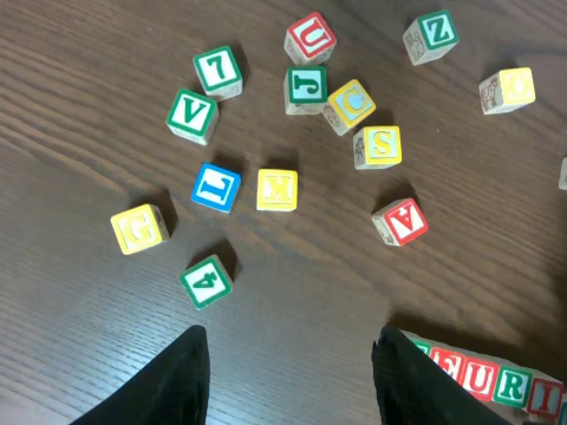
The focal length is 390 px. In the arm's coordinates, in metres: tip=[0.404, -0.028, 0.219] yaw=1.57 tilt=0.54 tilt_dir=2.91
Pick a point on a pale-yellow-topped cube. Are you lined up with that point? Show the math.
Pale-yellow-topped cube: pixel (277, 181)
Going straight down, the gripper lands at: (249, 271)
Error right in the picture ≈ 0.019 m
Error up in the picture ≈ 0.071 m
Picture right, in the arm's axes = (cos(yaw), sin(yaw)) = (cos(1.57), sin(1.57)) = (0.001, 1.000)
Picture up, in the arm's axes = (-sin(yaw), cos(yaw)) = (-1.000, 0.001)
Move = error right × picture right + error up × picture up = 0.019 × (0.001, 1.000) + 0.071 × (-1.000, 0.001) = (-0.071, 0.019) m
New position = tip + move = (0.404, -0.028) + (-0.071, 0.019) = (0.333, -0.009) m
Length of the move = √((-0.071)² + 0.019²) = 0.073 m
Lined up (within 0.02 m)? 0.073 ≥ 0.02, so no
